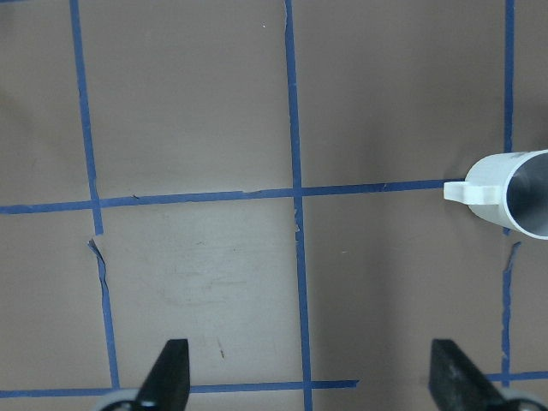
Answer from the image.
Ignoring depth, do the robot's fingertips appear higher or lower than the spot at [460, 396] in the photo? higher
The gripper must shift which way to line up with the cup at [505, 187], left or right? right
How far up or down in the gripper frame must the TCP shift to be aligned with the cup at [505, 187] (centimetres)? 5.2 cm up
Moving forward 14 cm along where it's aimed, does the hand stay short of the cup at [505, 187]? yes
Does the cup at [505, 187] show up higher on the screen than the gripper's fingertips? yes
